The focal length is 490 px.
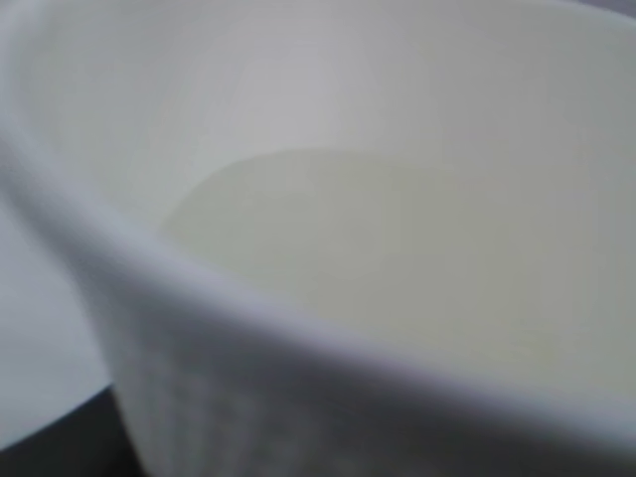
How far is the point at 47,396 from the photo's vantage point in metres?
0.21

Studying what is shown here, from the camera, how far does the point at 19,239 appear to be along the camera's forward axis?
0.918ft

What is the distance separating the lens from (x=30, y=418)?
0.20 meters

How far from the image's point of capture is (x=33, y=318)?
0.783 ft

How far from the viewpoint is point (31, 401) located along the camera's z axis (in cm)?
20.7

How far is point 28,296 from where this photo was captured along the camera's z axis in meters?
0.25

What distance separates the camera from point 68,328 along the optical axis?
0.779 ft

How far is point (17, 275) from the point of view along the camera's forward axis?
25.8 centimetres

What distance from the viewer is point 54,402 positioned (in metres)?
0.21
